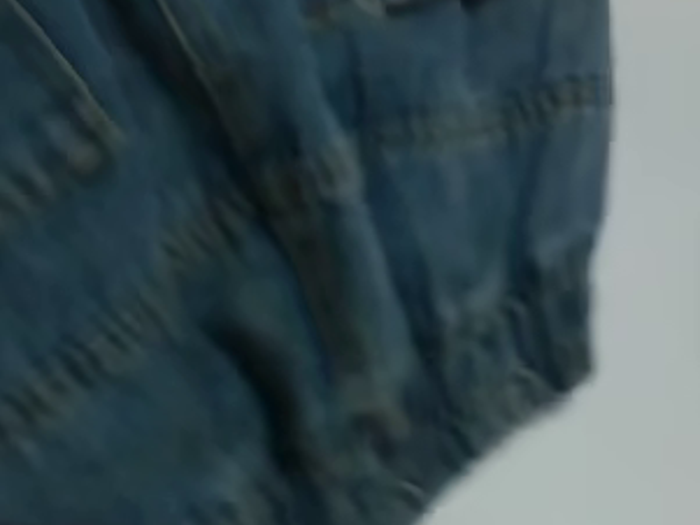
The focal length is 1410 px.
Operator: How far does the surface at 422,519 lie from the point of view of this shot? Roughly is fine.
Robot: 41 cm
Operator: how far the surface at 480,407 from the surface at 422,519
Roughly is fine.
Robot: 4 cm
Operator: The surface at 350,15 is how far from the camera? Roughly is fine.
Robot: 40 cm
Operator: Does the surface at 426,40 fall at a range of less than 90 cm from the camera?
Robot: yes
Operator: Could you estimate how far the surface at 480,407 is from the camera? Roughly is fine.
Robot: 43 cm
